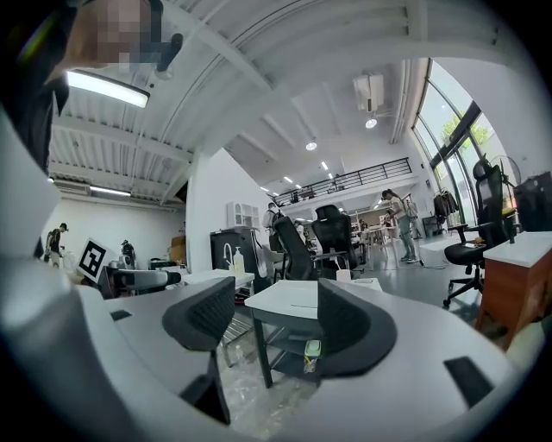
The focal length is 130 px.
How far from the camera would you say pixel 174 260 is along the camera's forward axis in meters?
2.151

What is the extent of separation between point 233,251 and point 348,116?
6272 mm

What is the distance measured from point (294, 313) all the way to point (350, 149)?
22.189 ft

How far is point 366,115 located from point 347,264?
6119 mm

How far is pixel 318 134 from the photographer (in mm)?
5410

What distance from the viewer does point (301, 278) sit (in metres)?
0.921

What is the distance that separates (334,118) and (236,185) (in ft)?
15.935

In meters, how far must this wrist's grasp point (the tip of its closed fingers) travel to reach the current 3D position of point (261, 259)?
1.930

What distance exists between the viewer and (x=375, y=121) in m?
3.674

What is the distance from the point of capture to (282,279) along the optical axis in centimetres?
164.0

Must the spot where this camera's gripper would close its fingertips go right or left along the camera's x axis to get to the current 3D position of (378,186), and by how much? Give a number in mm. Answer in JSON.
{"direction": "right", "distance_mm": 4200}

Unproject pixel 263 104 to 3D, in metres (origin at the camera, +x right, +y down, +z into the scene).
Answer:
(-0.161, -1.291, 1.204)

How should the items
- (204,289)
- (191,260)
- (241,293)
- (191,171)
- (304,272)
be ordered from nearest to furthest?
(204,289) < (304,272) < (241,293) < (191,260) < (191,171)

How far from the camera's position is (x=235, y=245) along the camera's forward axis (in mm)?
1649

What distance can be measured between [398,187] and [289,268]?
19.276 feet

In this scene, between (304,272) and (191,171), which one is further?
(191,171)

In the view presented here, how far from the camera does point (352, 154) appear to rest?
5.215 meters

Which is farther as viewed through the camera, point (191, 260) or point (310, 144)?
point (310, 144)

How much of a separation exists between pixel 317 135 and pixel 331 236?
593.8 cm

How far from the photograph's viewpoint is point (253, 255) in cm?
179.9

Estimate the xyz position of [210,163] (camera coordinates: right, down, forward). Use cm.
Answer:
(-114.5, -91.5, 197.6)

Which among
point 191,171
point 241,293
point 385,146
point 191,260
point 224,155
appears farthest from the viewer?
point 385,146

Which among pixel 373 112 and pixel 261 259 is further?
pixel 373 112

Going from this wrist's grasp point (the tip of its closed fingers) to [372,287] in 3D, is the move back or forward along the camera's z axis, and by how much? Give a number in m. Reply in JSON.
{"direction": "forward", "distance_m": 0.440}

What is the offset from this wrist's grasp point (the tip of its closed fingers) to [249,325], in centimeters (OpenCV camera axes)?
(-27.4, 103.6, 97.2)

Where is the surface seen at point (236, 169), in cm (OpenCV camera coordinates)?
(-122.6, -144.0, 369.1)

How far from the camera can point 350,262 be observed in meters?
1.300
